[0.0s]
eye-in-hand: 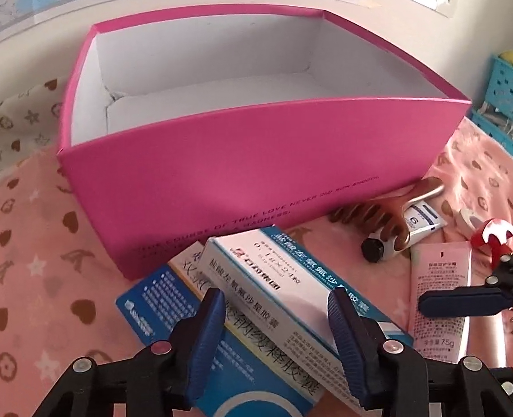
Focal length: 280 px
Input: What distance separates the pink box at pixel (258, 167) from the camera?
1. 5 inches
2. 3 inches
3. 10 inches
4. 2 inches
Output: 1
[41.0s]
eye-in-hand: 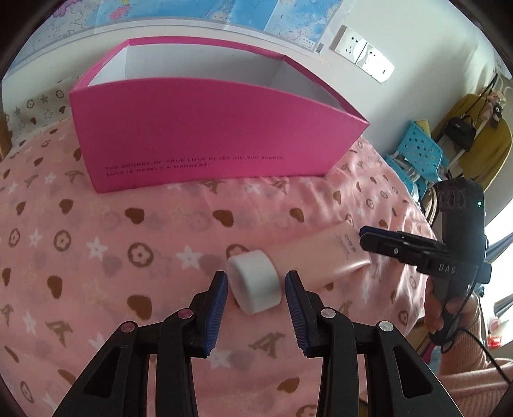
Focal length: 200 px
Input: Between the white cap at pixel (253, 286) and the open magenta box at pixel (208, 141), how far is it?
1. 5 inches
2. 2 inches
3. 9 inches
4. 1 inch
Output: 1
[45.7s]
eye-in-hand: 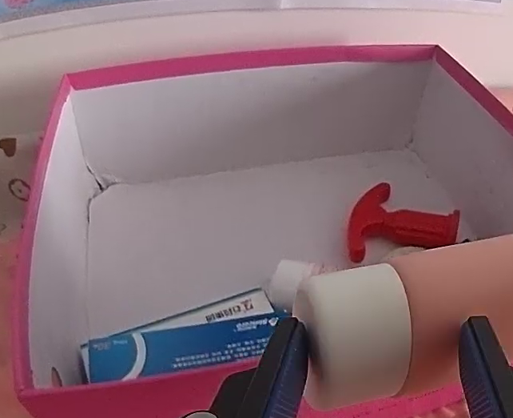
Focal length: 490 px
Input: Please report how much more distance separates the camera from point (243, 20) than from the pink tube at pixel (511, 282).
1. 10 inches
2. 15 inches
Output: 1
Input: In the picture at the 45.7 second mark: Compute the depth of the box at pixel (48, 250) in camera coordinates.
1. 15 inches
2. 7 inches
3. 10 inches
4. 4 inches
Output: 3
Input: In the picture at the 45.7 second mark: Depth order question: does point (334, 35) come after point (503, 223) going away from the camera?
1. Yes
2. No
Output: 1
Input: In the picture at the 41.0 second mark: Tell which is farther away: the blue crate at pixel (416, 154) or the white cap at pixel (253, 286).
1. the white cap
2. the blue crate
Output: 2
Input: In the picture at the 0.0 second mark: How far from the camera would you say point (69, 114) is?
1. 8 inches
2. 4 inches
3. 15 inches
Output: 2
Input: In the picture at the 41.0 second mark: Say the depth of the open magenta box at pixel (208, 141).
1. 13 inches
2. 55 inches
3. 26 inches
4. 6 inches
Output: 4
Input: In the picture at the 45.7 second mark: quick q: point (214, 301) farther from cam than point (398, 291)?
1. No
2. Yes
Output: 2
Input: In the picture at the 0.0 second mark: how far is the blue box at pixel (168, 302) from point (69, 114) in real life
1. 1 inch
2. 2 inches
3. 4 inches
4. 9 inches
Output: 3
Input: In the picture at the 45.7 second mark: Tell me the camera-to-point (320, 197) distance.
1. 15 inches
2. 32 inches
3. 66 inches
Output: 1
